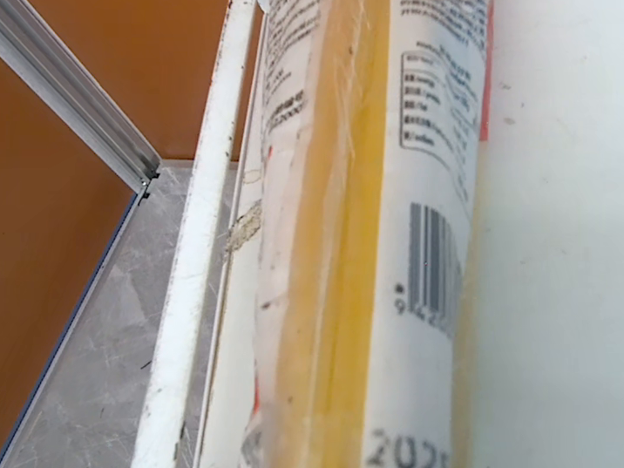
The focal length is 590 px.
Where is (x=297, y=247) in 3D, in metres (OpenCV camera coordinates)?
(-0.002, 0.002, 0.100)

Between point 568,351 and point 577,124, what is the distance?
6.6 centimetres

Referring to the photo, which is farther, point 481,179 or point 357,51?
point 481,179

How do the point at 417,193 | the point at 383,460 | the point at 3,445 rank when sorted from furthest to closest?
the point at 3,445
the point at 417,193
the point at 383,460

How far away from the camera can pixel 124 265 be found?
70.2 centimetres

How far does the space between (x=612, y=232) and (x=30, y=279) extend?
2.216ft

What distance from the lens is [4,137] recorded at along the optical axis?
65.7 cm

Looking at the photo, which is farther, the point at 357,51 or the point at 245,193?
the point at 245,193

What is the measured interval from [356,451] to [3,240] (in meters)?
0.67

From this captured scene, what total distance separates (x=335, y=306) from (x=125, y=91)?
26.50 inches

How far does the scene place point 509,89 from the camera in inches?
7.19

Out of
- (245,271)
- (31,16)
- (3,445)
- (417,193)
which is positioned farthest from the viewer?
(3,445)

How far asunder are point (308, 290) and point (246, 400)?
0.06m

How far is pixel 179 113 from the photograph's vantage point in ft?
2.31

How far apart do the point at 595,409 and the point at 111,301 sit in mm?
623

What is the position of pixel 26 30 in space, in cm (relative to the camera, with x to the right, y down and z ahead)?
(-29.6, -20.1, 63.9)

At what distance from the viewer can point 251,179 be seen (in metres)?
0.17

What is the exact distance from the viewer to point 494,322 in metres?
0.15

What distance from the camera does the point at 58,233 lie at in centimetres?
72.0

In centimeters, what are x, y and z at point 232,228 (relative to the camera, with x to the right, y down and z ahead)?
(-2.1, -0.2, 16.6)

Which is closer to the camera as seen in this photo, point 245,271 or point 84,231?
point 245,271

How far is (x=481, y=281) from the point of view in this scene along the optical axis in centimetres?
15.5

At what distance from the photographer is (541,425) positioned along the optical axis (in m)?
0.13
